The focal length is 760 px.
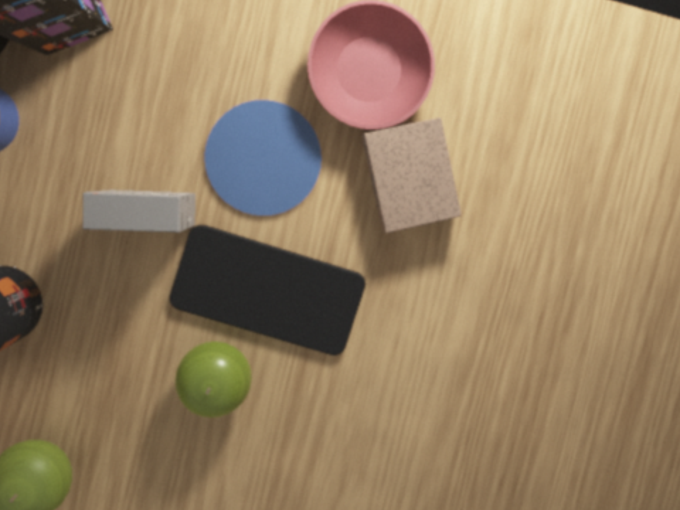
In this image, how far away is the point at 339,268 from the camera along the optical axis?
0.659m

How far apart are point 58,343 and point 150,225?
0.164m

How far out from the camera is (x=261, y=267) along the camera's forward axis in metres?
0.656

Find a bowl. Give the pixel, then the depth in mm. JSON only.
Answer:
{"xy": [371, 64], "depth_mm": 645}

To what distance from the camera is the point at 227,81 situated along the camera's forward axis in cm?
64.6

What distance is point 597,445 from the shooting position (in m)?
0.694

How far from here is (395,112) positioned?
635mm

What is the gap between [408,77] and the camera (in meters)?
0.642

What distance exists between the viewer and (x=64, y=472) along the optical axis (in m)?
0.640

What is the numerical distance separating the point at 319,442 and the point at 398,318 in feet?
0.433

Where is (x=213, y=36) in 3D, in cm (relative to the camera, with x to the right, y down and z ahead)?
(-10.7, -18.6, 64.1)

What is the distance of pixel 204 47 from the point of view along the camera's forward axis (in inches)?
25.28

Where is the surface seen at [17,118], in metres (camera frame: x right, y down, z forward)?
(-0.267, -0.114, 0.640)
